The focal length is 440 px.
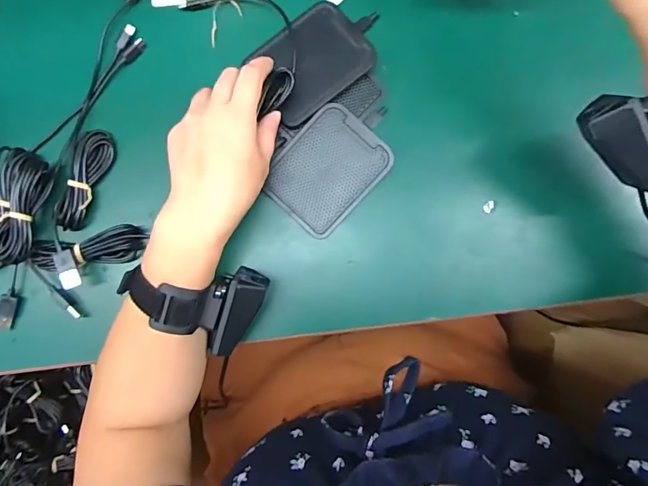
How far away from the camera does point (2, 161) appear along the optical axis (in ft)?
1.158

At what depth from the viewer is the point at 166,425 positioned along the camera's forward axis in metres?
0.336

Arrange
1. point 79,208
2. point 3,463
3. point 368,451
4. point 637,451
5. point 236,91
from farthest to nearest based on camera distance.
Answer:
point 3,463
point 79,208
point 236,91
point 368,451
point 637,451

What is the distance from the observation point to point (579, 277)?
0.418 m

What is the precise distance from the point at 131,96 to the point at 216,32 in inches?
3.76

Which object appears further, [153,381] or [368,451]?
[153,381]

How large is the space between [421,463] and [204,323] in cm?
17.7

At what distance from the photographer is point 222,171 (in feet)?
0.986

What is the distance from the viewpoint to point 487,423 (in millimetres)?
289

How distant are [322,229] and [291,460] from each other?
0.183 metres

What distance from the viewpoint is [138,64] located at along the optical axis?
0.385 m

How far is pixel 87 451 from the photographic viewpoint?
322 mm

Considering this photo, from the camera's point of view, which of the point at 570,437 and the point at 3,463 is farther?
the point at 3,463

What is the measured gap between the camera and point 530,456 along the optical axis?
26.9 centimetres

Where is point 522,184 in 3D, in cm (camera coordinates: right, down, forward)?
(18.3, -5.4, 43.0)

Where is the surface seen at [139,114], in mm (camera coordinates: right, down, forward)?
(-166, -115, 385)

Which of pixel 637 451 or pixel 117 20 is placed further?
pixel 117 20

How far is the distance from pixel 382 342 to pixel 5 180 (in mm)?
372

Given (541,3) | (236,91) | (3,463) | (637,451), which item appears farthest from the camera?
(3,463)

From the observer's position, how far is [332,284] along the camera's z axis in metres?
0.433

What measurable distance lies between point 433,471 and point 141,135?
345 mm

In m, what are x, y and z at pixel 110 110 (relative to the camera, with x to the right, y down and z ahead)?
(-0.191, -0.118, 0.381)

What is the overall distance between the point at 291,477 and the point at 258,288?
0.129 m
